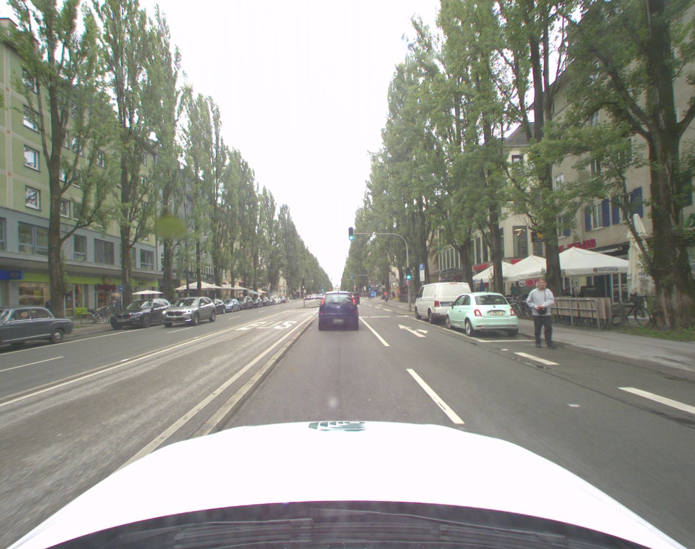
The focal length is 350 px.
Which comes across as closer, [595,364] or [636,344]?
[595,364]

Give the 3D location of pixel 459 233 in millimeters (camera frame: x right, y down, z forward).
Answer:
(7624, -2729, 24432)

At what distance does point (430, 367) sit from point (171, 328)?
1607cm

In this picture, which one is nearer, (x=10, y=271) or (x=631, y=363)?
(x=631, y=363)

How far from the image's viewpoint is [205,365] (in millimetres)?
6882

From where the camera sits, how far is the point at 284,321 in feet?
60.0

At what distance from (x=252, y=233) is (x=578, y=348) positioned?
5884 centimetres

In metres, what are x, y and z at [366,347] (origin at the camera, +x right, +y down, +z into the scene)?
(0.49, 1.98, 9.50)

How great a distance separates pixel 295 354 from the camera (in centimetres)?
852

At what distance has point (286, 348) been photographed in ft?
29.5

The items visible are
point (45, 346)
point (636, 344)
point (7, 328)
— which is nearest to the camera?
point (636, 344)

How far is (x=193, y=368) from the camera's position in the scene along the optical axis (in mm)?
6578

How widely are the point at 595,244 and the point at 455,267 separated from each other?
28796 millimetres

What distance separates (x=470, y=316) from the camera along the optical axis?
11.7 meters

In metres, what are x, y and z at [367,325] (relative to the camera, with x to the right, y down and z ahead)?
(0.91, 2.36, 16.15)

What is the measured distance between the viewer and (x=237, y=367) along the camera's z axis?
6.64m

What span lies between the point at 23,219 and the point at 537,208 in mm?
31645

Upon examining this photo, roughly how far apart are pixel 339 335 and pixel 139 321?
12646 millimetres

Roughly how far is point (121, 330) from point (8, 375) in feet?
40.7

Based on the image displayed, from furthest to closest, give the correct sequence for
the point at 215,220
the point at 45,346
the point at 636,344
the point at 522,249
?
the point at 215,220, the point at 522,249, the point at 45,346, the point at 636,344

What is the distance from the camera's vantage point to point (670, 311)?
10.6 meters

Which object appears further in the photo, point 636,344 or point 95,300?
point 95,300

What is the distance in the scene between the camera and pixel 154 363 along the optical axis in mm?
7137
